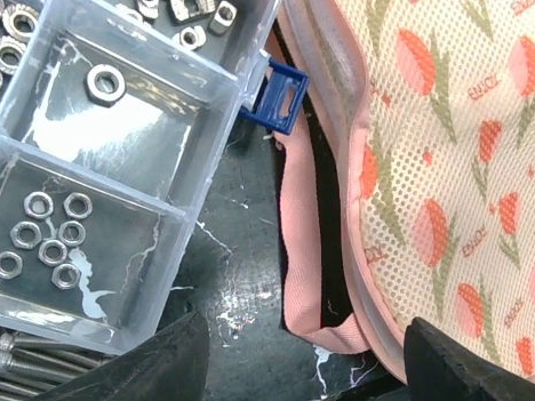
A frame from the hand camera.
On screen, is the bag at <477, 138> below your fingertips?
No.
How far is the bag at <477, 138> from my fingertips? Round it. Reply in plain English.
Straight-line range from the fingertips to the bag at <477, 138>: 14 cm.
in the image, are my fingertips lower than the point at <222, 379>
No.
